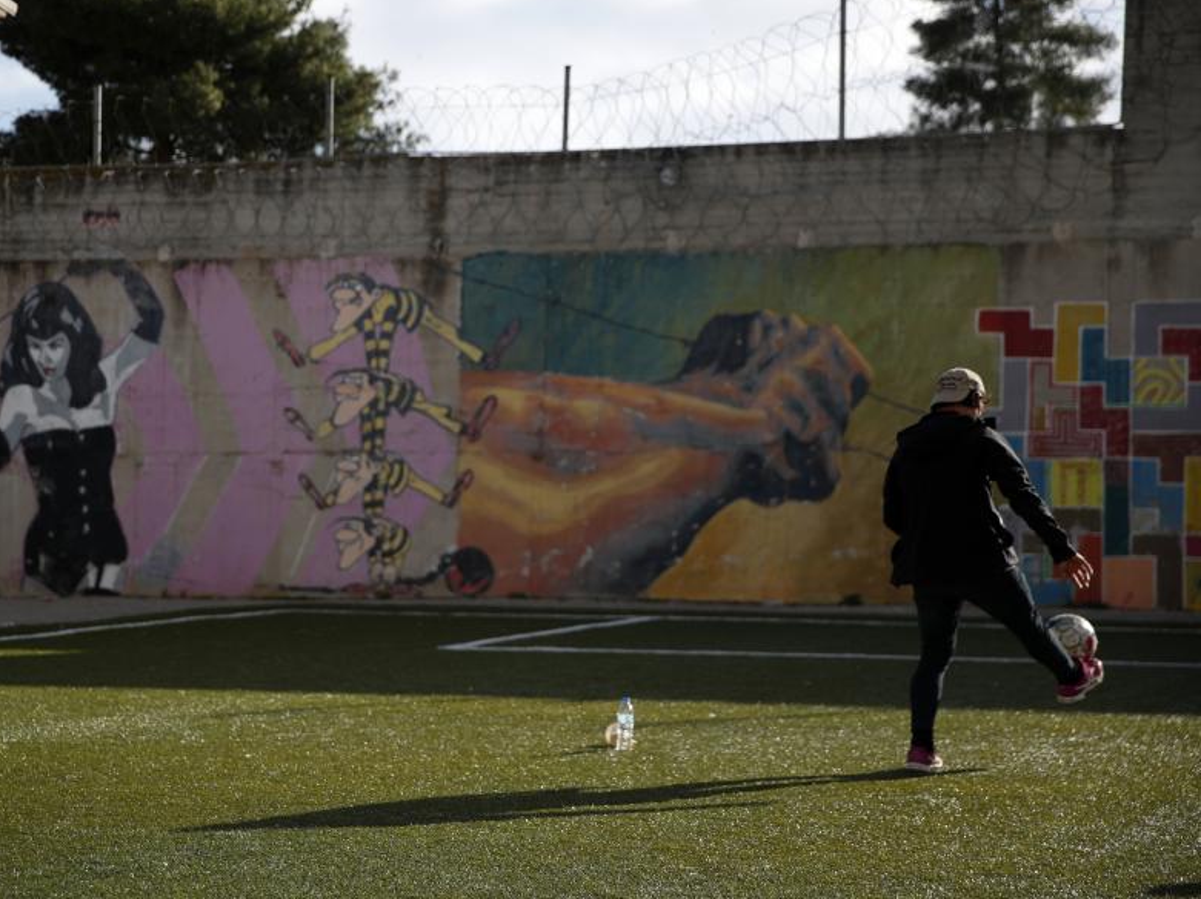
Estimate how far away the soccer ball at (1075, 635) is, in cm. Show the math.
Edges: (1050, 635), (1097, 635)
Actual span ≈ 20.5 cm
Span in the image = 1097 - 1050 = 47 px
Focal length ≈ 1910 px
Depth = focal length × actual span / span in the image = 1910 × 20.5 / 47 = 833.1 cm
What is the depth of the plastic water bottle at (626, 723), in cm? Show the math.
Edges: (627, 695), (624, 751)
Actual span ≈ 25.5 cm
Span in the image = √((627 - 624)² + (751 - 695)²) = 56 px
Depth = focal length × actual span / span in the image = 1910 × 25.5 / 56 = 869.7 cm
